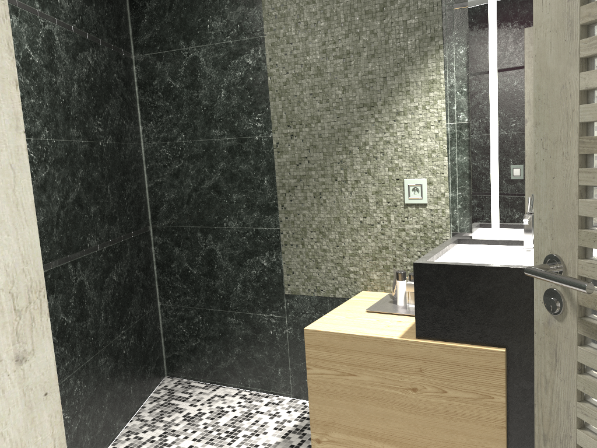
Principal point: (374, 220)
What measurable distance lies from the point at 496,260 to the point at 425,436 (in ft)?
2.76

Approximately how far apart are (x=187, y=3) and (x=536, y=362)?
115 inches

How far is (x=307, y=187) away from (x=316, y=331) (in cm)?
96

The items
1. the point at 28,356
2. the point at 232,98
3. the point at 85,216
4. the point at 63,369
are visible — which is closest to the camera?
the point at 28,356

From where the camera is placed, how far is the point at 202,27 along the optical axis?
3.07 m

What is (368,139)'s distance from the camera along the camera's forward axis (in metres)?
2.74

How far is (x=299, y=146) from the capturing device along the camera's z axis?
2918mm

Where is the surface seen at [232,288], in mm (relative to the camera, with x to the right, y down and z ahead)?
(-913, 436, 3259)

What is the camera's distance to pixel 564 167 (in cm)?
112

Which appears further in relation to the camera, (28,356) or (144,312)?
(144,312)

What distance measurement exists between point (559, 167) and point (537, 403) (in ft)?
1.95

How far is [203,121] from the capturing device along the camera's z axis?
3.17 metres

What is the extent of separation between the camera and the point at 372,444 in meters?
2.25

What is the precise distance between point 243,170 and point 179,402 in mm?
1518

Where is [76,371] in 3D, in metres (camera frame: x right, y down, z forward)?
(-1.44, 0.73, 2.45)

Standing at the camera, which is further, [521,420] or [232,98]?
[232,98]

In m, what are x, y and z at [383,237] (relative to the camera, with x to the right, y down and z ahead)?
(0.05, 0.10, 2.79)

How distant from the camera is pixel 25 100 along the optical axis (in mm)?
2168

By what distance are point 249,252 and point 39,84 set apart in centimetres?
140

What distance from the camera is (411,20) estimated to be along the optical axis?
2.56 meters

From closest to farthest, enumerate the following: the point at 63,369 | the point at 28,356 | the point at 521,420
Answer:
1. the point at 28,356
2. the point at 521,420
3. the point at 63,369

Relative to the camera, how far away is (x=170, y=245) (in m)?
3.42

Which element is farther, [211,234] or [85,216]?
[211,234]
